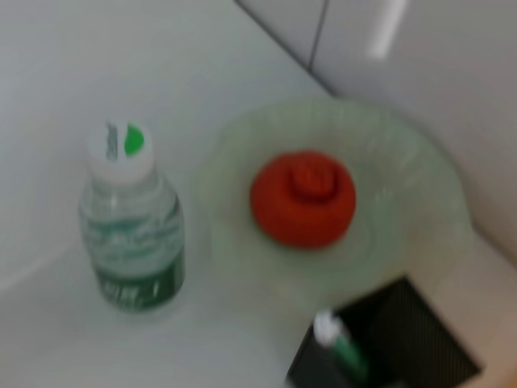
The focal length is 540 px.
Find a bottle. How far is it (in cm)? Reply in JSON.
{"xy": [133, 224], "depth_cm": 29.6}
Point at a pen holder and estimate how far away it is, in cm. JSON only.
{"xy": [385, 369], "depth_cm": 39.2}
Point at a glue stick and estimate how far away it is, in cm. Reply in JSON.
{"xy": [340, 347], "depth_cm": 31.4}
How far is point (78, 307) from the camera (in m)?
0.392
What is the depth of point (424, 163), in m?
0.480
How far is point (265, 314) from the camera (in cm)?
41.0
